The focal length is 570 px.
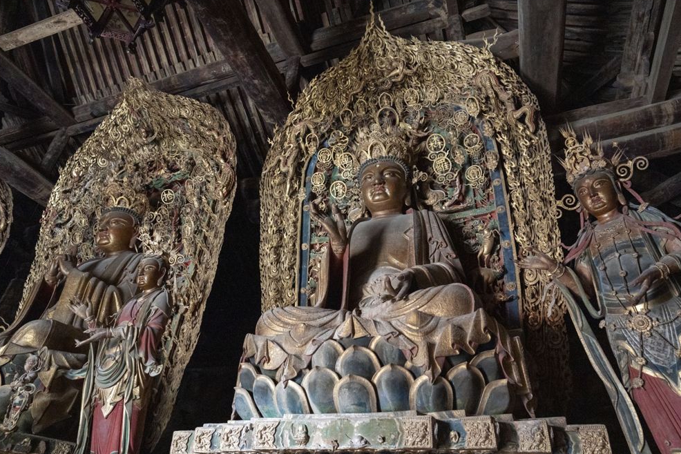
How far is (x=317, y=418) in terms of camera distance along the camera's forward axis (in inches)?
108

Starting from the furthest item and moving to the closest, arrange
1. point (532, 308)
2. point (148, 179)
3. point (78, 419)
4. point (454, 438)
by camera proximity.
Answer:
1. point (148, 179)
2. point (78, 419)
3. point (532, 308)
4. point (454, 438)

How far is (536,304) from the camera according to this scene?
342cm

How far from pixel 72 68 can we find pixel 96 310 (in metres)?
2.73

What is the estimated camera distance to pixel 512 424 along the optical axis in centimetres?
258

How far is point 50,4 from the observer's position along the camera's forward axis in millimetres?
5621

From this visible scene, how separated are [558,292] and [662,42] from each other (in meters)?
1.72

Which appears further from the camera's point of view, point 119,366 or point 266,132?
point 266,132

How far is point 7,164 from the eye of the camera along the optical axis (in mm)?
5381

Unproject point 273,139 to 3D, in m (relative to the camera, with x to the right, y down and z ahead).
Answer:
(-0.58, -0.76, 4.94)

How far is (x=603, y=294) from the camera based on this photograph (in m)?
3.18

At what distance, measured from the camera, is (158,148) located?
522 cm

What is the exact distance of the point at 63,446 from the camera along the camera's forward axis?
3.80 m

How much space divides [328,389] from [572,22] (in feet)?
11.2

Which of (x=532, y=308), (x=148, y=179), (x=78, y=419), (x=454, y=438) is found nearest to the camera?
(x=454, y=438)

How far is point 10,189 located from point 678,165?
20.5ft

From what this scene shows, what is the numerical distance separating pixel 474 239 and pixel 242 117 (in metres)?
2.74

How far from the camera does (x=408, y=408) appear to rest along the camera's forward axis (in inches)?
107

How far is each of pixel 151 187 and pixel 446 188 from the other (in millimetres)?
2680

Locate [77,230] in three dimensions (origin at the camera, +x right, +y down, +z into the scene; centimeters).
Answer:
(-231, 3, 505)

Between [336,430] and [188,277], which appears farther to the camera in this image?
[188,277]

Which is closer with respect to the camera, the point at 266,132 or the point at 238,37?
the point at 238,37

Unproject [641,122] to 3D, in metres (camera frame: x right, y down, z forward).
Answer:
(2.13, -0.74, 4.03)
